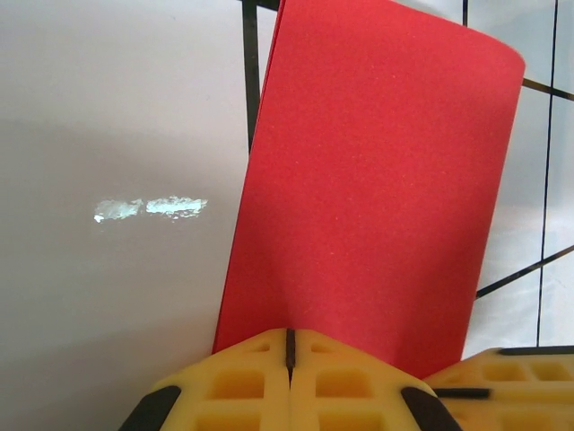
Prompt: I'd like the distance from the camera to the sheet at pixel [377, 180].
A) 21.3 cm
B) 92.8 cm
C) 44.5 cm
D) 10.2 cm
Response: D

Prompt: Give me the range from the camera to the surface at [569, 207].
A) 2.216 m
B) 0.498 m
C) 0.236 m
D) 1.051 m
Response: C

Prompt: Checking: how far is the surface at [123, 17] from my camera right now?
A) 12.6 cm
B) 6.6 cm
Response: B

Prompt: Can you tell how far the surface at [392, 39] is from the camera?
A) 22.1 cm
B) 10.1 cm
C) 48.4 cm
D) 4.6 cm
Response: B

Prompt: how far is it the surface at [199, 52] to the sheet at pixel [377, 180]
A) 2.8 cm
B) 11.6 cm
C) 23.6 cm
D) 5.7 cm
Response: D

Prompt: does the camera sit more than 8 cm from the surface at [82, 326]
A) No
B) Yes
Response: A

